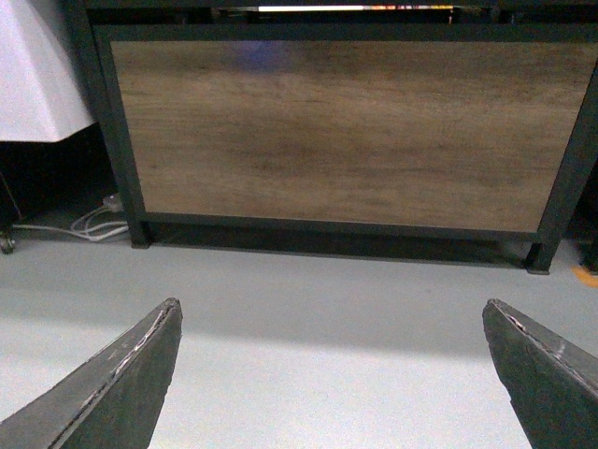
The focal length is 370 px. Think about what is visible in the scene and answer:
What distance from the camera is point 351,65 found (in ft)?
2.483

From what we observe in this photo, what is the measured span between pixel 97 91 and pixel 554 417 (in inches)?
38.55

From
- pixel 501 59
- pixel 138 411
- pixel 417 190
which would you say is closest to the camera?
pixel 138 411

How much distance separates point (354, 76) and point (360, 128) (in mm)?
110

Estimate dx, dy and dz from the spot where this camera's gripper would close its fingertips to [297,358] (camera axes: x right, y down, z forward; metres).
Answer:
(-0.011, 0.231, 0.627)

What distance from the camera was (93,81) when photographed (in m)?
0.826

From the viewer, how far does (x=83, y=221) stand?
1171 mm

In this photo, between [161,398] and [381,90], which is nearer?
[161,398]

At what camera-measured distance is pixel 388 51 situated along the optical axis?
738 millimetres

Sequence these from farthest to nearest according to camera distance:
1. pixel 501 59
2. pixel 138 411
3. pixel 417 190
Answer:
pixel 417 190 > pixel 501 59 > pixel 138 411

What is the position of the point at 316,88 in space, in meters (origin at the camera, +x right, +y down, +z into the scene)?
(0.036, -0.299, 0.787)

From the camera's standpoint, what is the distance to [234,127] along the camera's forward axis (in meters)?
0.848

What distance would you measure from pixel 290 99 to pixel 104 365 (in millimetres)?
793

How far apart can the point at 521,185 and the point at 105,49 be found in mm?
968

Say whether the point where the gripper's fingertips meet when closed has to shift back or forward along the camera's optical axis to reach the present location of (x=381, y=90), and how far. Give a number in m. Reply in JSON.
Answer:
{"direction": "forward", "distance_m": 0.675}

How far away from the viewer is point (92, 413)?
6.4cm

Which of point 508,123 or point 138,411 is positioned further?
point 508,123

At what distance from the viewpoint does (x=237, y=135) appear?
0.857 metres

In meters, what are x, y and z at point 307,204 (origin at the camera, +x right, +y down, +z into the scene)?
(0.021, -0.062, 0.928)

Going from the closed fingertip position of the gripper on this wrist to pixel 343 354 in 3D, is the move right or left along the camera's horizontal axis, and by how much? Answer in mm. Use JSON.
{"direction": "right", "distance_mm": 80}

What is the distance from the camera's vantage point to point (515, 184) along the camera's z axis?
33.36 inches

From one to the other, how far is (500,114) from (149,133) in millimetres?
783

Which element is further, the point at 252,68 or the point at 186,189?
the point at 186,189

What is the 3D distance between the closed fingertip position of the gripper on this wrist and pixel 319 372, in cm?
65.0

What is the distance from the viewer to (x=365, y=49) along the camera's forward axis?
2.423 feet

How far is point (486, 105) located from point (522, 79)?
0.255ft

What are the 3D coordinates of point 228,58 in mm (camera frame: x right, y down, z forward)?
(-148, -357, 775)
